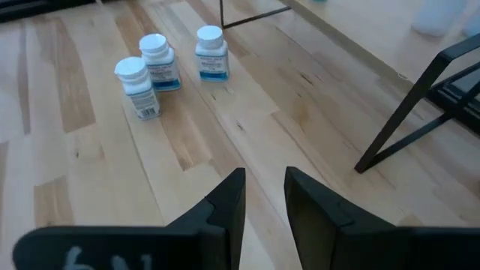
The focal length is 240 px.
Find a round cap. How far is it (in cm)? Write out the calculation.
Position in the image: (208, 33)
Opposite edges: (197, 37), (223, 37)
Span in the image = 223 − 197 = 26 px
True span ≈ 3.9 cm
Depth = focal length × true span ÷ span in the image = 240 × 3.9 ÷ 26 = 36.0 cm
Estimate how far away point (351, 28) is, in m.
0.267
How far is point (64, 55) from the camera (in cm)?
47.9
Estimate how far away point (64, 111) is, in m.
0.391
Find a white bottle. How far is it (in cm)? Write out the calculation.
Position in the image: (157, 52)
Opposite edges: (153, 34), (166, 91)
Span in the image = √((166 − 153)² + (91 − 34)²) = 58 px
True span ≈ 8.8 cm
Depth = focal length × true span ÷ span in the image = 240 × 8.8 ÷ 58 = 36.4 cm
